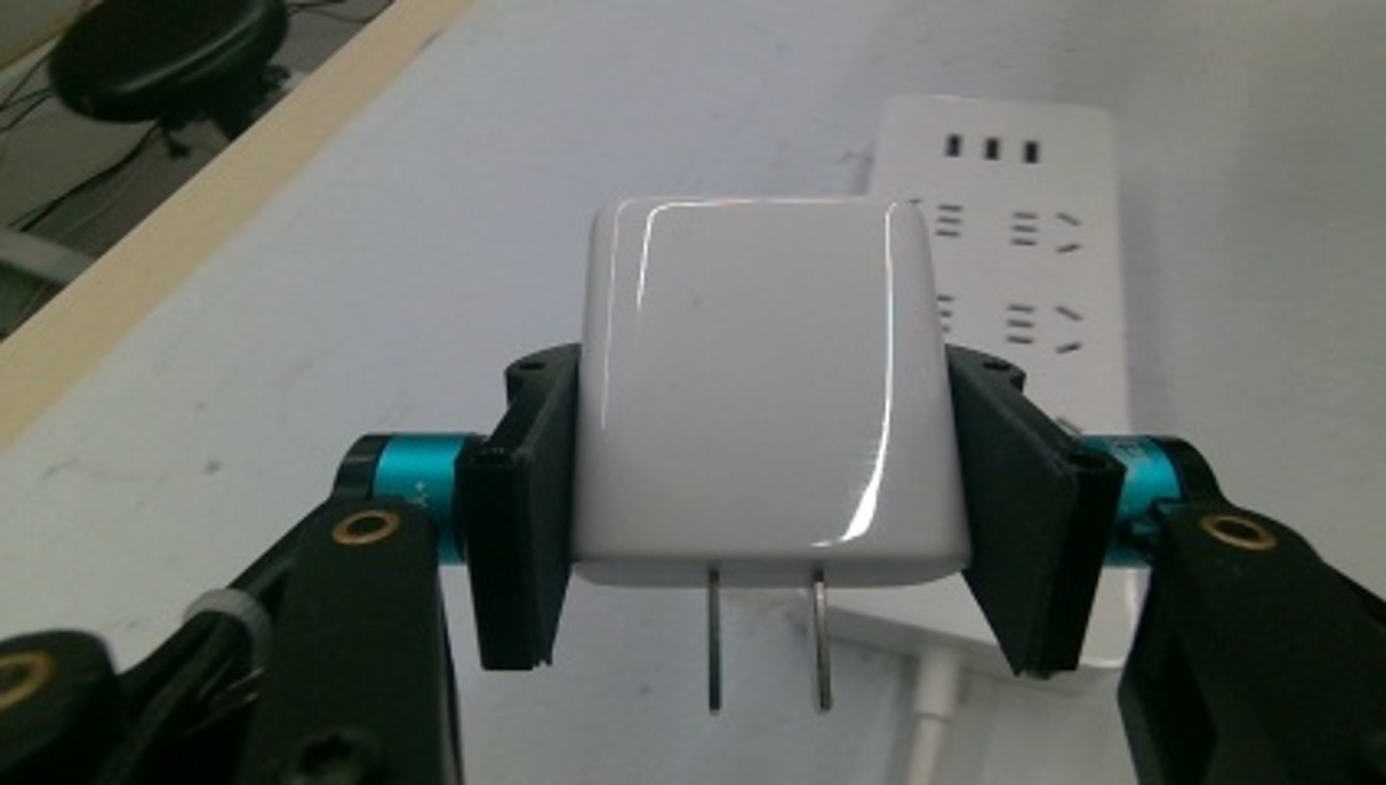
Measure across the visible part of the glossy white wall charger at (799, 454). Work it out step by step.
Physical size ≈ 4.9 cm
Edge pixels: (580, 454), (956, 454)
Apparent size = 956 - 580 = 376 px
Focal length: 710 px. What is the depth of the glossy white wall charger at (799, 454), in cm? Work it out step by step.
Distance from the camera = focal length * physical size / apparent size = 710 * 4.9 / 376 = 9.3 cm
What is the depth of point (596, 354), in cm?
9.7
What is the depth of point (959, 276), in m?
0.239
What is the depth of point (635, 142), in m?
0.341
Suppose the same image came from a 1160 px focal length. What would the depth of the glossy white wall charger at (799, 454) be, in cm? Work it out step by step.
Distance from the camera = focal length * physical size / apparent size = 1160 * 4.9 / 376 = 15.1 cm
